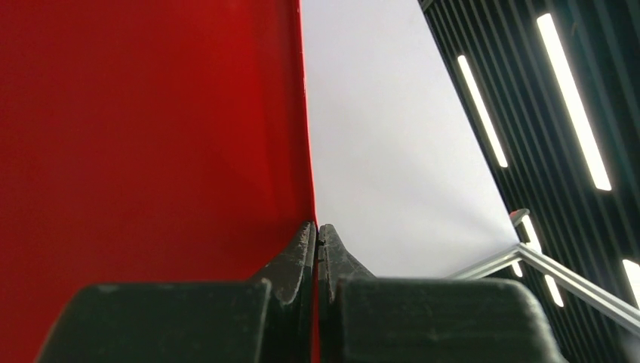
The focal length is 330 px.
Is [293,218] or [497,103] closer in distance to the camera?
[293,218]

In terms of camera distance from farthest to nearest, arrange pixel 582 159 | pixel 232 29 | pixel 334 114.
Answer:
pixel 582 159 → pixel 334 114 → pixel 232 29

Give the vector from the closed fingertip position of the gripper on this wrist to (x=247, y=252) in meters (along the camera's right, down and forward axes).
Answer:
(-0.032, 0.015, 0.006)

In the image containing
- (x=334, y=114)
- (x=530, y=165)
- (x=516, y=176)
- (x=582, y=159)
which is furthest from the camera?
(x=516, y=176)

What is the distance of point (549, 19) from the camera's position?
6.286ft

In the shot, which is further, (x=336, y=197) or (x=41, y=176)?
(x=336, y=197)

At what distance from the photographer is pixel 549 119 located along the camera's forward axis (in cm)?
224.1

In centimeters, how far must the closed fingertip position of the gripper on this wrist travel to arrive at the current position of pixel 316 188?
74.0

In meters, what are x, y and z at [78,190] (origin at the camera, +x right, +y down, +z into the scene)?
(-0.115, 0.003, 0.154)

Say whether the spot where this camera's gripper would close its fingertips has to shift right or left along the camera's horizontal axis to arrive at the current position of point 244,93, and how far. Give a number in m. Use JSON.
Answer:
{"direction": "left", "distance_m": 0.033}

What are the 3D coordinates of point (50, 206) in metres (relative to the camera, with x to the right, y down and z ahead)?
(-0.129, 0.011, 0.154)

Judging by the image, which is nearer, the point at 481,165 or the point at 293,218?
the point at 293,218

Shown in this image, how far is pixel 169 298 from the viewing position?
33mm

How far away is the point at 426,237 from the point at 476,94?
257.9cm

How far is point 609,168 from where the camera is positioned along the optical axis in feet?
6.19

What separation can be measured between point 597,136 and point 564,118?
27.2 centimetres

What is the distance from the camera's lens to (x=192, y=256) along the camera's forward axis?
0.514 feet

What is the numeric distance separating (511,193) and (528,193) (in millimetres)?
242

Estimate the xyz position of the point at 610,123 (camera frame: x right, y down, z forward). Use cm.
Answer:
(160.8, -33.1, 177.9)

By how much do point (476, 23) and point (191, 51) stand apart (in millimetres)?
3114

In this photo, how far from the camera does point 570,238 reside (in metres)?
2.40

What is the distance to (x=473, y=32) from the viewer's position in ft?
8.99

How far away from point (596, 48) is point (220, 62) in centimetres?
230.5

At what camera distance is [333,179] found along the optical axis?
2.909ft

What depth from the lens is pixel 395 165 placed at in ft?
2.90

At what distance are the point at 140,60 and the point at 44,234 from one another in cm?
9.6

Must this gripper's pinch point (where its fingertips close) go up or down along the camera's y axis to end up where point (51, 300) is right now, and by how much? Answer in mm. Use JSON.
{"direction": "down", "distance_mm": 40}
